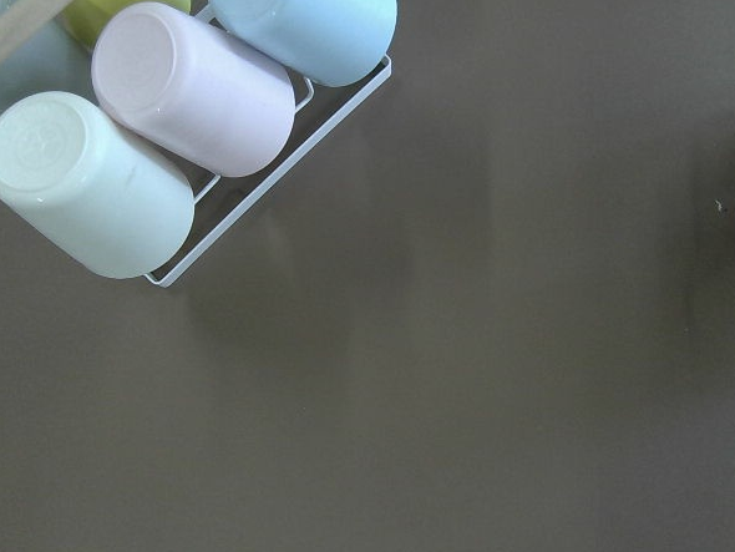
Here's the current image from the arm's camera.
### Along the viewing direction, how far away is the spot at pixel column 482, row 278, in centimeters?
39.1cm or so.

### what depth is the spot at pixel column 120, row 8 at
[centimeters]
About 31.6cm.

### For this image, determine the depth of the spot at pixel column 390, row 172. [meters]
0.407m.

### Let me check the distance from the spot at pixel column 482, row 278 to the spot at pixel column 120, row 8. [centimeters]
Around 26.8cm, point to point.

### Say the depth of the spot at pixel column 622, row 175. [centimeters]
Its depth is about 39.7cm.

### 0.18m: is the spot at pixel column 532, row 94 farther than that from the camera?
yep

